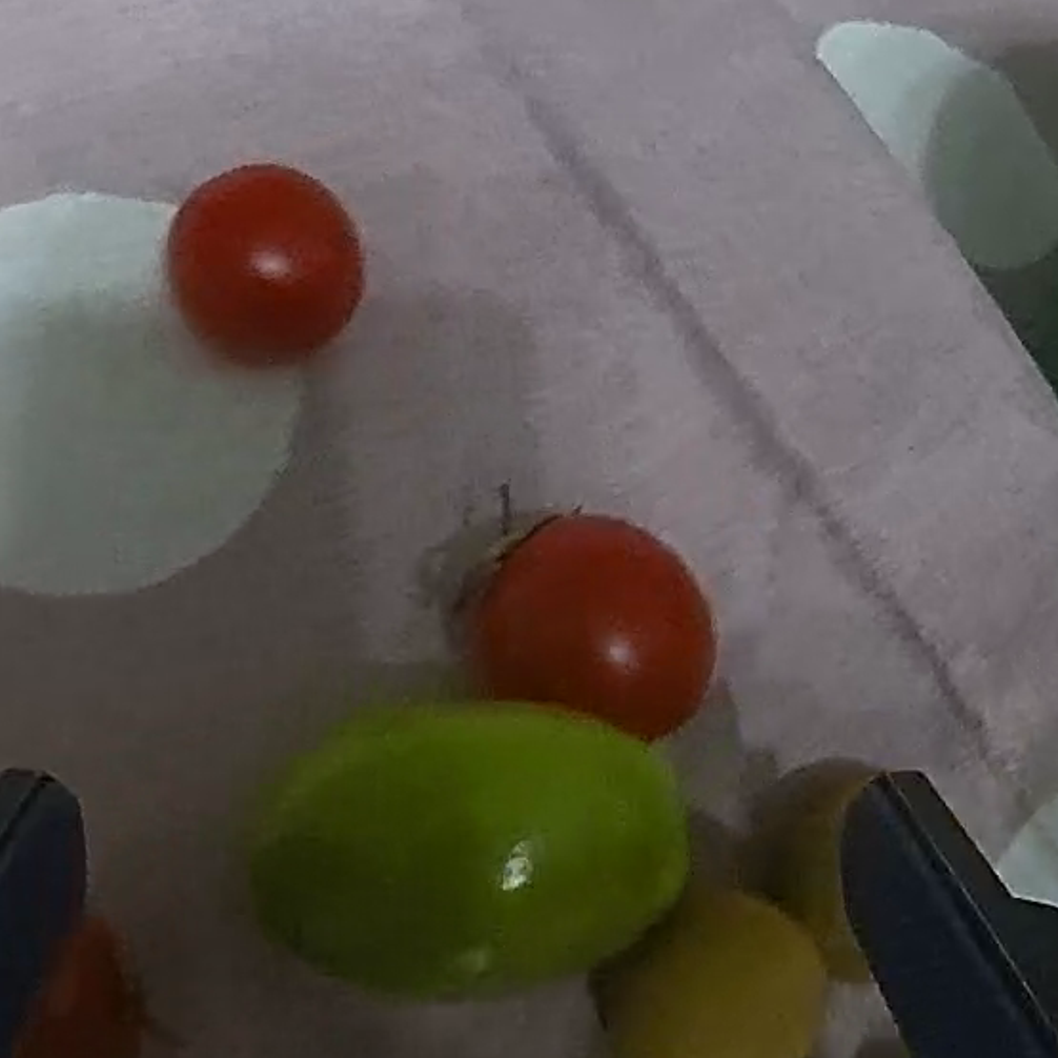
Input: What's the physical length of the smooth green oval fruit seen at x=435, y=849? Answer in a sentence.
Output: I'd put the smooth green oval fruit seen at x=435, y=849 at 49 millimetres.
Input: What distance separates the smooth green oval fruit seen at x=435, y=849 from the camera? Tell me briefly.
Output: Roughly 118 millimetres from the viewpoint.
